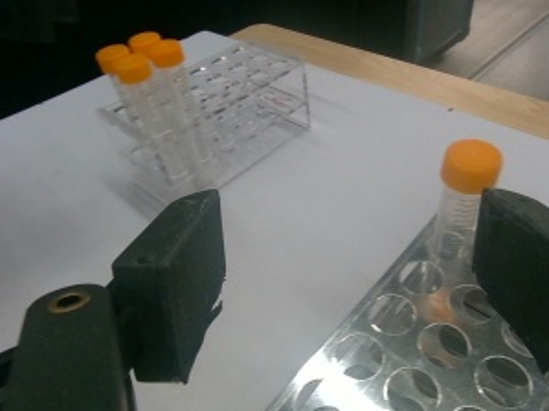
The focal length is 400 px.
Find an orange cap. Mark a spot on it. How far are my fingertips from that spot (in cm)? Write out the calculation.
Where the fingertips would meet: pixel (352, 243), depth ≈ 11.2 cm
Orange cap: pixel (474, 156), depth ≈ 14.7 cm
Ahead = object depth − fingertip depth = 14.7 − 11.2 = 3.5 cm
Right of the fingertips ≈ 4.8 cm
Down from the fingertips ≈ -3.0 cm
Total distance = √(ahead² + right² + down²) = √(3.5² + 4.8² + (-3.0)²) = 6.7 cm
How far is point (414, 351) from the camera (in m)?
0.154
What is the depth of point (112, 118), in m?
0.298
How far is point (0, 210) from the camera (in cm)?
34.4
